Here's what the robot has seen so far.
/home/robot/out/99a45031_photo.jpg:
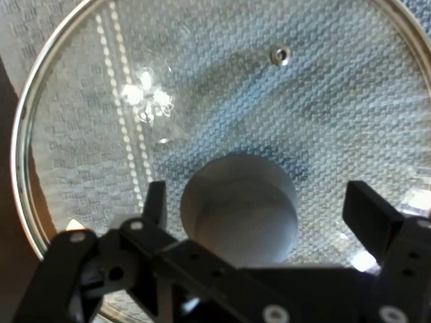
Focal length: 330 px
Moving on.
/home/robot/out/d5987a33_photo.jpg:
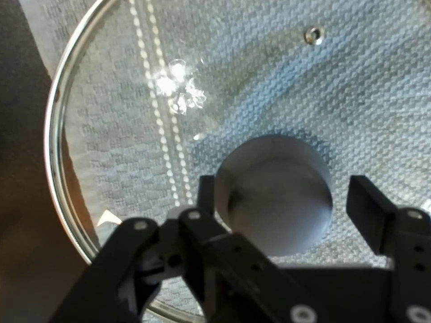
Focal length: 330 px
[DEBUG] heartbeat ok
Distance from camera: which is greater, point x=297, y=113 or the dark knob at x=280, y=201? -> point x=297, y=113
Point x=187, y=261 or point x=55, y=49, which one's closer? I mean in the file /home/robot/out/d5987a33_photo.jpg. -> point x=187, y=261
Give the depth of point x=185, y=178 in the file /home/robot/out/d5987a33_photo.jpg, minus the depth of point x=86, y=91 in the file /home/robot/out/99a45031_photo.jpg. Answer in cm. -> 2.7
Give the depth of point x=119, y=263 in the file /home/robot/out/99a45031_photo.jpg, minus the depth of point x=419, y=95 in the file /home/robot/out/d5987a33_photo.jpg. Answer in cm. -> -7.6
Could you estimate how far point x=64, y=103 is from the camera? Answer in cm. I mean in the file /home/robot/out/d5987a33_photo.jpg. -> 18.8
